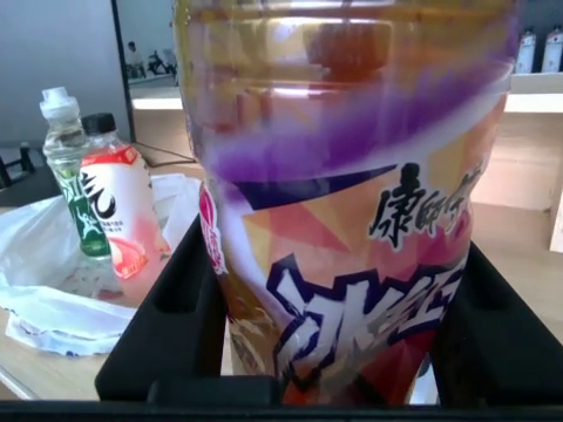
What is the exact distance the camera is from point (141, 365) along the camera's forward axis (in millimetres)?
69

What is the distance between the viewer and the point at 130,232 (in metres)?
0.40

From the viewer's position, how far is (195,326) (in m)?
0.08

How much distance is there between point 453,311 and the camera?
0.08 meters

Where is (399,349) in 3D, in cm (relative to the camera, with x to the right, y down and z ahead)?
(2.5, 3.0, 8.1)

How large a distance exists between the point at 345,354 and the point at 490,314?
0.03 meters

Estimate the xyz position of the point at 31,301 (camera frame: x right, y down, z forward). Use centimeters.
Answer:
(-25.8, 9.4, 39.9)

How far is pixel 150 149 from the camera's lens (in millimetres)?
832

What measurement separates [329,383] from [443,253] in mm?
37

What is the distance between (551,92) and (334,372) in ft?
1.36

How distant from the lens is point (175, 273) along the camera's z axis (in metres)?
0.09

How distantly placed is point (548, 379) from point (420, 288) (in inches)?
0.98

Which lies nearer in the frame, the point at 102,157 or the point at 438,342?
the point at 438,342

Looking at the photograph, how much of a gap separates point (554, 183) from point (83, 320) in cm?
55.8

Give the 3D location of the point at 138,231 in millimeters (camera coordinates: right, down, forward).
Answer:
(-148, 21, 402)

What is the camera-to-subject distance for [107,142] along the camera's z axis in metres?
0.38

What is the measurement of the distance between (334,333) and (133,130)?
2.369 feet

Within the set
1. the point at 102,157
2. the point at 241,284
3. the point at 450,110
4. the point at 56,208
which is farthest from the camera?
the point at 56,208

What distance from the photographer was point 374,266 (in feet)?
0.23

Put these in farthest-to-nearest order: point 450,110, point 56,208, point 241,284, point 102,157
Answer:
point 56,208 → point 102,157 → point 241,284 → point 450,110

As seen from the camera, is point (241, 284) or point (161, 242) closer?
point (241, 284)

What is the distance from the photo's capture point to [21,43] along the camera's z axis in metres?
0.75

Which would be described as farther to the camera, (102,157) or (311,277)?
(102,157)
